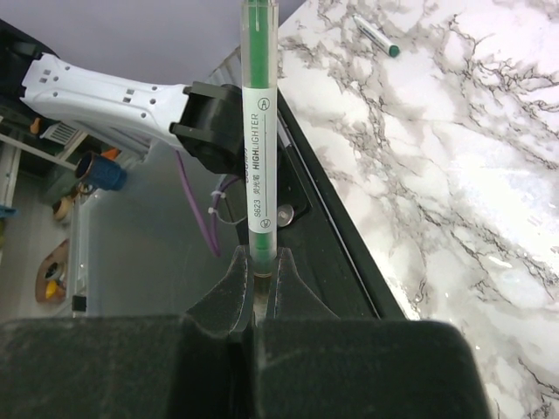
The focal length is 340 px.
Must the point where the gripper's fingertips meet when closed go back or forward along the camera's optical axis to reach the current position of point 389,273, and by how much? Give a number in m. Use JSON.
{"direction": "forward", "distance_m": 0.187}

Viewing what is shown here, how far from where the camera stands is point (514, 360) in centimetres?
25.7

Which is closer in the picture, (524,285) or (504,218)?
(524,285)

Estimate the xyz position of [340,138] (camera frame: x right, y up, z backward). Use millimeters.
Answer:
(73, 91, -427)

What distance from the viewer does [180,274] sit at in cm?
51.9

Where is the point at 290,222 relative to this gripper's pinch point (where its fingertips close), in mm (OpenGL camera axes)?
(17, 6, -275)

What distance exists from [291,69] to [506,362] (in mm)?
457

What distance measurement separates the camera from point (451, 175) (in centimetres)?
33.1

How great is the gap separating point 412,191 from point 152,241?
0.441 metres

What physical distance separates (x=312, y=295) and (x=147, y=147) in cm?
70.7

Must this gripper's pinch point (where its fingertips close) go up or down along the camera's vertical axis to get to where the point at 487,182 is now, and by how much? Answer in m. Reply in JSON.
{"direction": "up", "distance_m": 0.046}

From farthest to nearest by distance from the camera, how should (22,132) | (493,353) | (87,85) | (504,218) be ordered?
1. (22,132)
2. (87,85)
3. (504,218)
4. (493,353)

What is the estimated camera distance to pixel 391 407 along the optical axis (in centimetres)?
3.0

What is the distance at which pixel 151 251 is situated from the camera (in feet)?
1.924

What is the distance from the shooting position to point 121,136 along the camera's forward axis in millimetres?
672

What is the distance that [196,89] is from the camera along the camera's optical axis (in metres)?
0.371

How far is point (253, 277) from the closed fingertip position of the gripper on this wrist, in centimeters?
4.2

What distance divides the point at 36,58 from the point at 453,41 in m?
0.471

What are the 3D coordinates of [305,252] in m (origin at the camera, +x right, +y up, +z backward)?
(0.027, -0.048, -0.401)

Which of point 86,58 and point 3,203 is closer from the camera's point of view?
point 86,58

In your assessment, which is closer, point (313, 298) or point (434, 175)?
point (313, 298)

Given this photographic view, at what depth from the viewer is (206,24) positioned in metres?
0.591

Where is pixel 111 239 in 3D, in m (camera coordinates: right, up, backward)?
(-0.342, -0.057, -0.684)

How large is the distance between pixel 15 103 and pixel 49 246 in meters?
2.313

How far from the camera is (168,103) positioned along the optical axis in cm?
37.0

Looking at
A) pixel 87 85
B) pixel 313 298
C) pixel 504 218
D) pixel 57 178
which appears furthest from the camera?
pixel 57 178

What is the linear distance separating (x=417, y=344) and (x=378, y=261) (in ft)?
1.068
